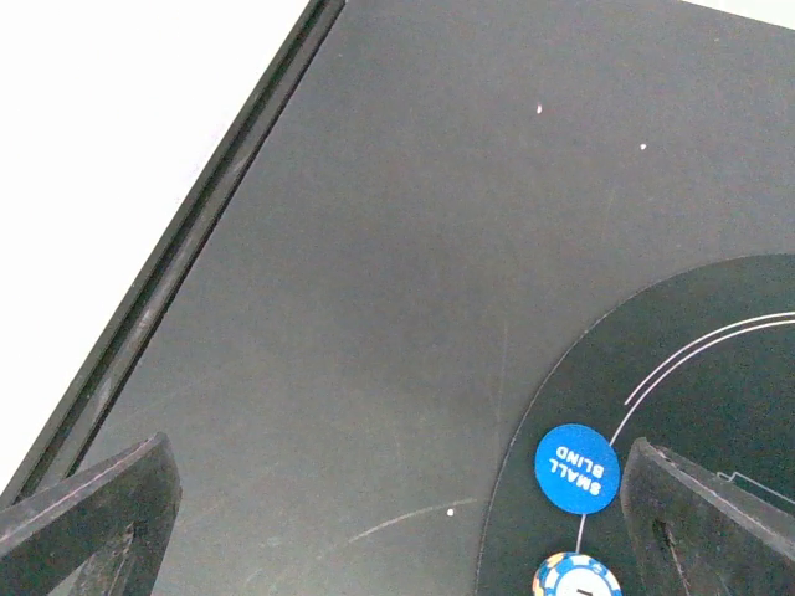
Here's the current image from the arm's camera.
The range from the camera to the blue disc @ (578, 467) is 27.3 cm.
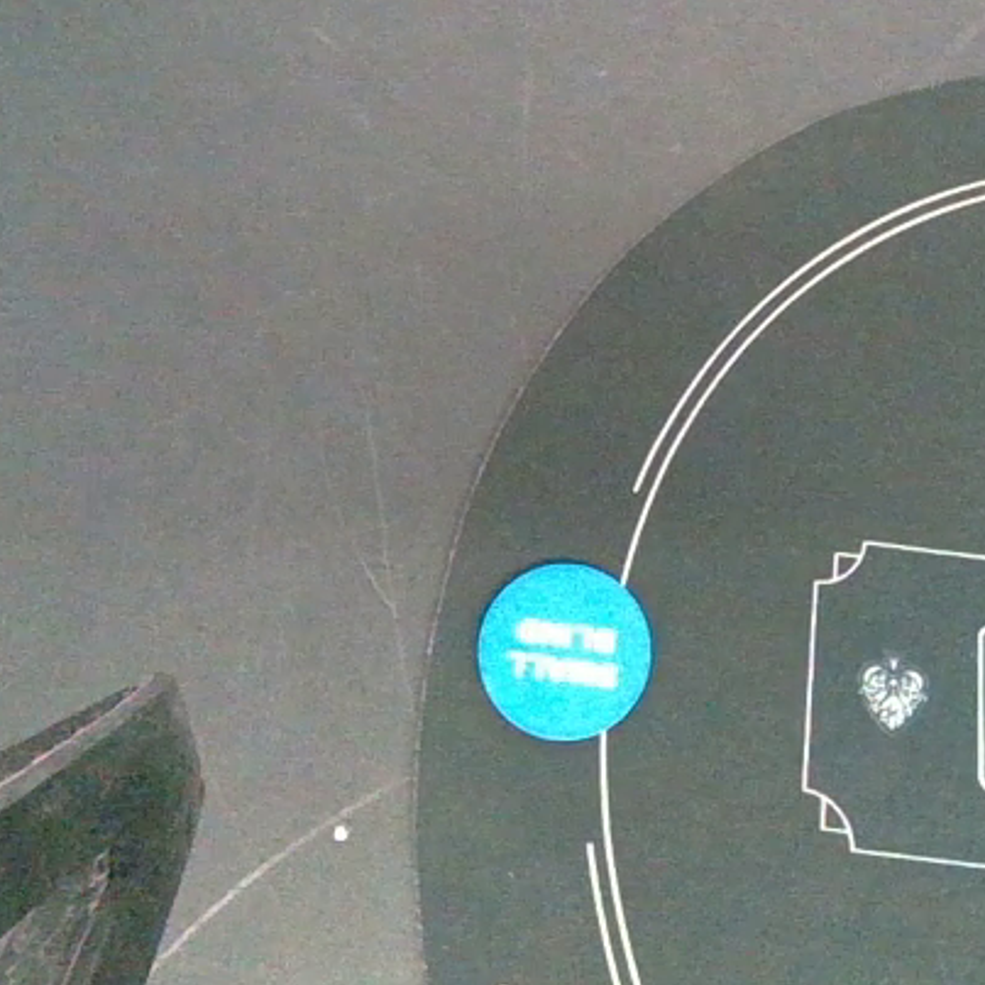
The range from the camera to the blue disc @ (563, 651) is 27.0 cm.
